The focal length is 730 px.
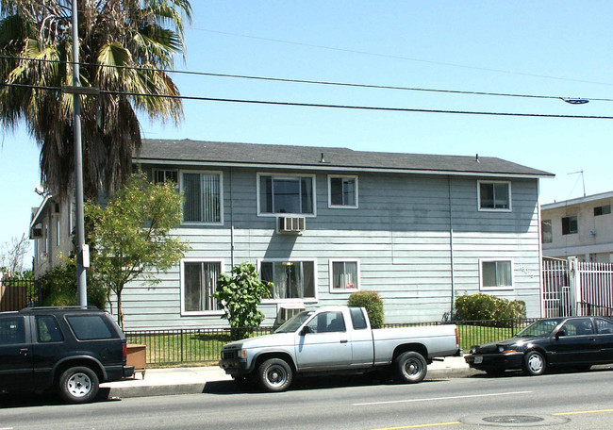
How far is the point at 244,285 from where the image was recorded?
2172 cm

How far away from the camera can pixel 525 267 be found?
28328mm

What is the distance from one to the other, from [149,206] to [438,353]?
382 inches

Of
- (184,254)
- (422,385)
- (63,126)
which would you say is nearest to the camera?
(422,385)

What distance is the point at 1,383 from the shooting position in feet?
42.2

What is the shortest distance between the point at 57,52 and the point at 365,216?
1196cm

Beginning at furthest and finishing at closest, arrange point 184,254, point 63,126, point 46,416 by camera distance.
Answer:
point 184,254, point 63,126, point 46,416

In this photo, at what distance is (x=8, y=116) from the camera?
19703mm

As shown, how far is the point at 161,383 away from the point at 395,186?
13907 millimetres

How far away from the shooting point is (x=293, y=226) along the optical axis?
24.8 m

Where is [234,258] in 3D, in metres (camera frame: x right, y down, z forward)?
(-2.45, 1.49, 24.72)

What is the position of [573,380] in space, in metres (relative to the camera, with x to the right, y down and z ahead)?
(5.67, 3.51, 15.42)

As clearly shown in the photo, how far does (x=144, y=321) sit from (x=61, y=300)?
4.23 meters

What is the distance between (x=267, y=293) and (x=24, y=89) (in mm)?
9018

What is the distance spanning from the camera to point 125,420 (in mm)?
11297

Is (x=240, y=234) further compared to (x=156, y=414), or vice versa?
(x=240, y=234)

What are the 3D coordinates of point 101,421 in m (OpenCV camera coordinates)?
(-3.14, 3.17, 11.13)

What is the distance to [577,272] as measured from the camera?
27438 mm

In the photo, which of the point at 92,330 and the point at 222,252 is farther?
the point at 222,252

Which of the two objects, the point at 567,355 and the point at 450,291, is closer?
the point at 567,355

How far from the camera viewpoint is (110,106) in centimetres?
2011

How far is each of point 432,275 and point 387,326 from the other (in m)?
5.68

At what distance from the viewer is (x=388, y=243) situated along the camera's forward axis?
26672mm
